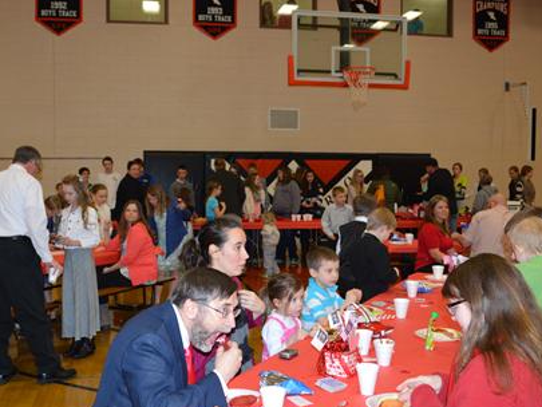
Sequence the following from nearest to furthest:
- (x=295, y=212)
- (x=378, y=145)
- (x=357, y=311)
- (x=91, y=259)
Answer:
(x=357, y=311) → (x=91, y=259) → (x=295, y=212) → (x=378, y=145)

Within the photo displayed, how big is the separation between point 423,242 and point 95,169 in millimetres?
7585

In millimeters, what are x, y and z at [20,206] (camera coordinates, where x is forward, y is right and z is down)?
(4802, -1882, 25)

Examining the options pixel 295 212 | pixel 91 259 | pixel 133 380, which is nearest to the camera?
pixel 133 380

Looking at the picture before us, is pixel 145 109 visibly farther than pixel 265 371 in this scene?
Yes

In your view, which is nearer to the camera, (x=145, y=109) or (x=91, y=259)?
(x=91, y=259)

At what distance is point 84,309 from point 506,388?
4.61 metres

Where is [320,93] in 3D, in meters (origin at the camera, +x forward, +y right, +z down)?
(13.15, 0.99, -2.21)

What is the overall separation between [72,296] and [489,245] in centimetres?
402

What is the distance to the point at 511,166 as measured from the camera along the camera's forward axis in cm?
1383

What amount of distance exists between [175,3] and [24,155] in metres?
8.17

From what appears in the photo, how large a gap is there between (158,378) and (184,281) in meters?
0.36

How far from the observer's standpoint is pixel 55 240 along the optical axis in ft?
18.0

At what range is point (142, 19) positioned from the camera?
12.4 metres

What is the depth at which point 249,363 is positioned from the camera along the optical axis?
3.49 meters

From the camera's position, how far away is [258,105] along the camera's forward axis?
12887 mm

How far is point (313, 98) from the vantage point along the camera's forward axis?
13.1 m

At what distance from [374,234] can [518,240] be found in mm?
1782

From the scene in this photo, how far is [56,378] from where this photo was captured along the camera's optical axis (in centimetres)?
510

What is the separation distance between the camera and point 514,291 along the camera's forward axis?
189 cm

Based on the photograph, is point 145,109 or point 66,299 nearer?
point 66,299

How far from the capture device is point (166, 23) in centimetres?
1243

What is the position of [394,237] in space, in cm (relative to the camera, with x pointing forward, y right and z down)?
(810, 152, 42)
